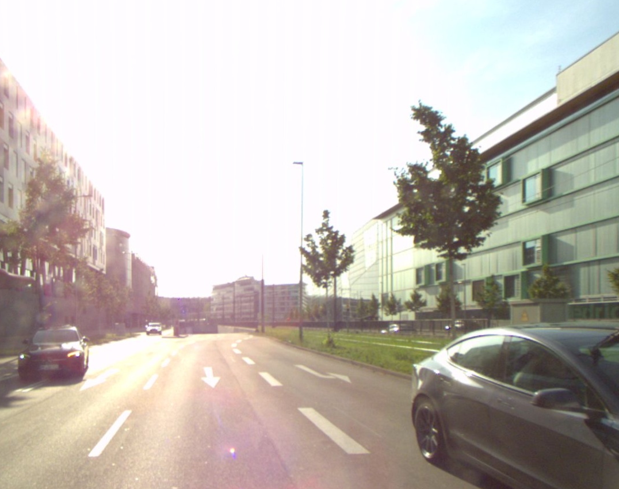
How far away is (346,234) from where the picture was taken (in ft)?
85.0

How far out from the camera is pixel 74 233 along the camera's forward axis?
27.9 metres

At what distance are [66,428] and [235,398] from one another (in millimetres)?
3878

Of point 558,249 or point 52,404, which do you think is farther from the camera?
point 558,249

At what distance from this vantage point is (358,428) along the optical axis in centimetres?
785

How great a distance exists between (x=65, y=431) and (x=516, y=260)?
68955 mm

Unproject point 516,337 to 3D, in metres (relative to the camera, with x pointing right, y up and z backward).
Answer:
(3.80, -1.87, -11.10)

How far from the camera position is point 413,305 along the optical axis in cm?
8467

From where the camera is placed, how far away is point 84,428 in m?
7.39

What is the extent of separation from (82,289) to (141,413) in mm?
31443

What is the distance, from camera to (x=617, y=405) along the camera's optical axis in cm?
450

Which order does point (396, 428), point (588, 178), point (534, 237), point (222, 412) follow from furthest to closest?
point (534, 237), point (588, 178), point (222, 412), point (396, 428)

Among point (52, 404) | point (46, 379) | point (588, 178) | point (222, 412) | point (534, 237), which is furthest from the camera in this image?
point (534, 237)

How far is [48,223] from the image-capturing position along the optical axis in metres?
27.1

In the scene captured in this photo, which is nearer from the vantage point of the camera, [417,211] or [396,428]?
[396,428]

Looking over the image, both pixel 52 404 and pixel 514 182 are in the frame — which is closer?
pixel 52 404

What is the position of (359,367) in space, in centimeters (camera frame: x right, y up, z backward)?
(136, -370, -1600)

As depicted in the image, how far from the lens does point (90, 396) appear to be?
418 inches

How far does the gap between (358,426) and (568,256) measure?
195ft

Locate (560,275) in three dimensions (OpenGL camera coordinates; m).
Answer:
(22.22, -3.39, -55.49)

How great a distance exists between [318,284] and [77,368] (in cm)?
1441

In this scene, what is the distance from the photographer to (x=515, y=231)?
71365mm

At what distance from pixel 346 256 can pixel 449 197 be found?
39.6ft
